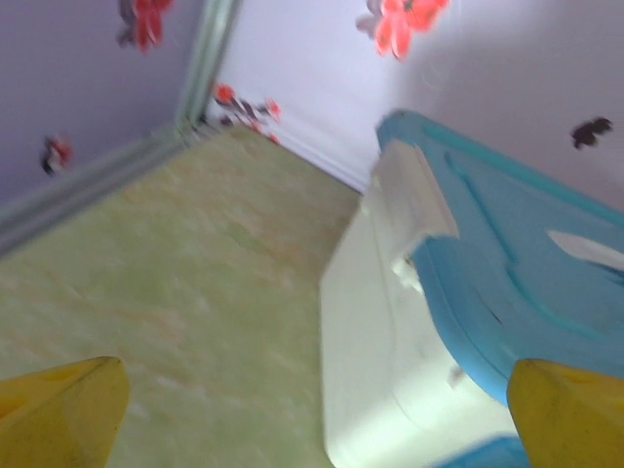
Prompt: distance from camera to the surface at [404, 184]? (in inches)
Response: approx. 9 inches

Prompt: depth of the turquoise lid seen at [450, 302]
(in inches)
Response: approx. 6 inches

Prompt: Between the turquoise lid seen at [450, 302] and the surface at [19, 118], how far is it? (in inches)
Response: approx. 14 inches

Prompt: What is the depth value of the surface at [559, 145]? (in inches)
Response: approx. 19 inches

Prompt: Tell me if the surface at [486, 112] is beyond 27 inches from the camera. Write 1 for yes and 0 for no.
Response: 0

